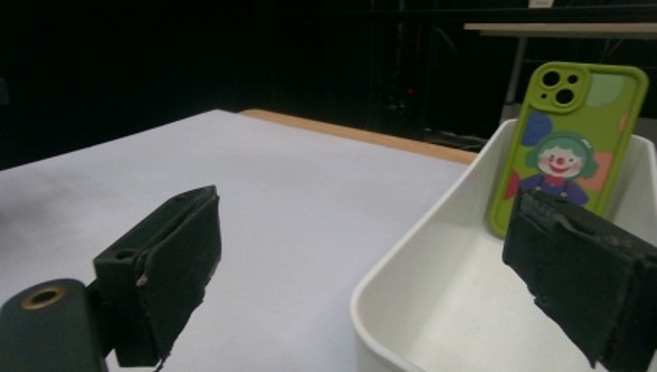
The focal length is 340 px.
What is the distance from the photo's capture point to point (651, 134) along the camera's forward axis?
1301 mm

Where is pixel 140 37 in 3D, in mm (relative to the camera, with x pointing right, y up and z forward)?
(-623, 489, 1109)

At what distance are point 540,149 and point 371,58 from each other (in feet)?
4.486

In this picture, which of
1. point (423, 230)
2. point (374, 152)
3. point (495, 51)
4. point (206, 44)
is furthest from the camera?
point (495, 51)

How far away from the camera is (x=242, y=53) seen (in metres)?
1.510

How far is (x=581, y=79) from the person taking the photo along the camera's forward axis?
0.873 ft

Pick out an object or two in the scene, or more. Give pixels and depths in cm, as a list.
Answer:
- tray (402, 256): 14.6 cm
- phone (577, 146): 26.6 cm

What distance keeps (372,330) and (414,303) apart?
0.050m

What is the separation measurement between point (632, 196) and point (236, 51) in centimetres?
151.2

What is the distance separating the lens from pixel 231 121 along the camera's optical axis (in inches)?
24.54

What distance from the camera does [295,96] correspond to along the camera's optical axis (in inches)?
68.04

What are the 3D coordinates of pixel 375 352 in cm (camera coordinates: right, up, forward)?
(1.5, -5.1, 10.2)

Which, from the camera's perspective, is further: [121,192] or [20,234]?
[121,192]

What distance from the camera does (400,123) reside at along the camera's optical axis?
1973 millimetres

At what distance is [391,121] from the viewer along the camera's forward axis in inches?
73.59

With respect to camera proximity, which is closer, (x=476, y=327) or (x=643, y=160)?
(x=476, y=327)

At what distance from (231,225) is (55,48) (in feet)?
3.176

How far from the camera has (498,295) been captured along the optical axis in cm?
23.7
